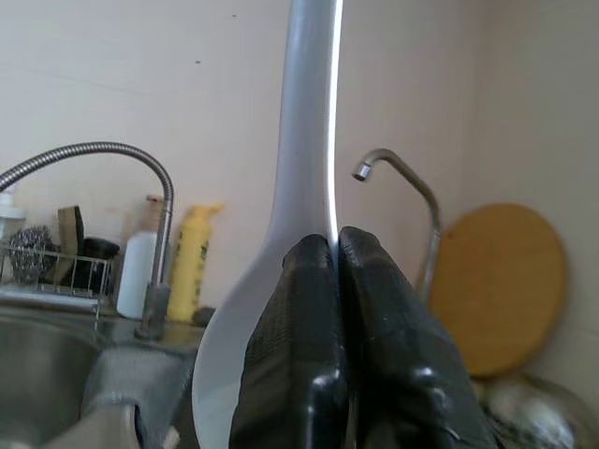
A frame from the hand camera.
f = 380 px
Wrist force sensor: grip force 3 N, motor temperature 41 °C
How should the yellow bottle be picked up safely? Grip it gently around its body and keep it upright so that nothing spills.
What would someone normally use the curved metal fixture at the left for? It is a faucet, normally used to run water into the sink.
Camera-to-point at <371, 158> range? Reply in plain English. Around 559 mm.
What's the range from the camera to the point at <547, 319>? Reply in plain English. Estimated at 509 mm.
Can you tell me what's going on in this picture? Black gripper fingers are in front of a white spoon-like utensil near a kitchen sink, with faucets, bottles, a wire rack and a round wooden-looking board behind.
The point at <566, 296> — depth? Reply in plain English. Its depth is about 510 mm.
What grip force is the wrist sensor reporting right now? The grip force is 3 N.
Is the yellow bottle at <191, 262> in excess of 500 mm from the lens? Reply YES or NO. YES
